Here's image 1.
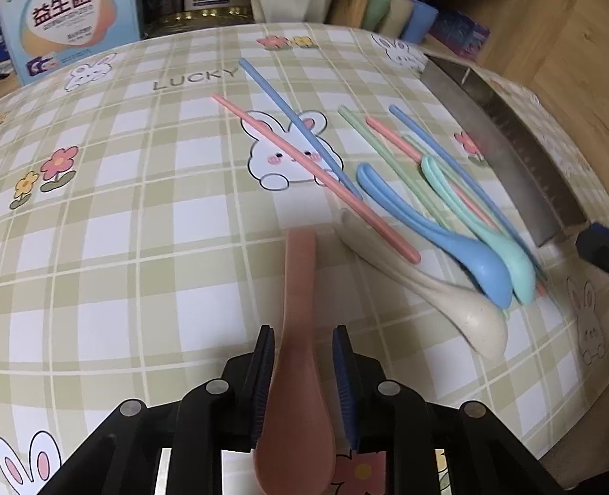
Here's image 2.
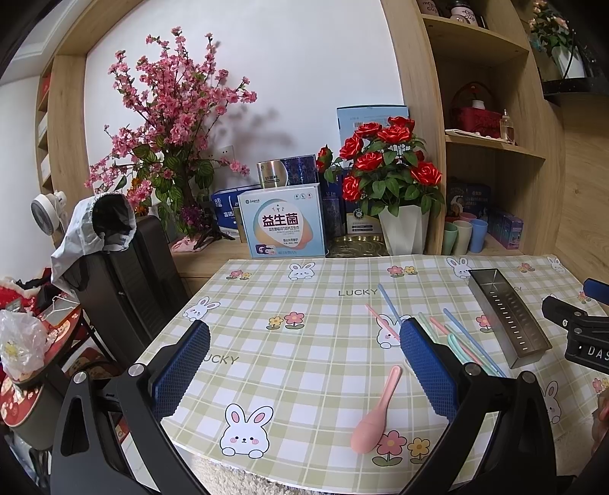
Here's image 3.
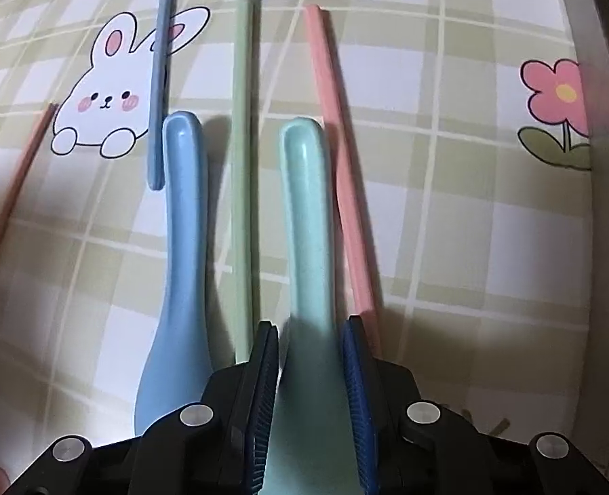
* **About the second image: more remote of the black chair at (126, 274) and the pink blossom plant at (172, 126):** pink blossom plant
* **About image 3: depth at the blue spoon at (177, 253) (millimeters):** 144
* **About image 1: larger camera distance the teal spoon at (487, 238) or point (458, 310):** teal spoon at (487, 238)
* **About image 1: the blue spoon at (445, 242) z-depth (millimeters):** 181
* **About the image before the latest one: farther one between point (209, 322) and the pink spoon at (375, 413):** point (209, 322)
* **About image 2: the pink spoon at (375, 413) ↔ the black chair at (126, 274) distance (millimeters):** 724
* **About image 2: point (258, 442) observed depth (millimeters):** 239
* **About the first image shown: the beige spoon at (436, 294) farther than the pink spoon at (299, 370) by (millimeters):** 50
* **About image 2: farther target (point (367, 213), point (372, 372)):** point (367, 213)
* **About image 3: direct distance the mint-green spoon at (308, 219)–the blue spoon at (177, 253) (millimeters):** 48
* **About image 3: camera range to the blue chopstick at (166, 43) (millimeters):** 183
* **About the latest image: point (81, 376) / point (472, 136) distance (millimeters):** 177
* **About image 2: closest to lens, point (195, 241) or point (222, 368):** point (222, 368)
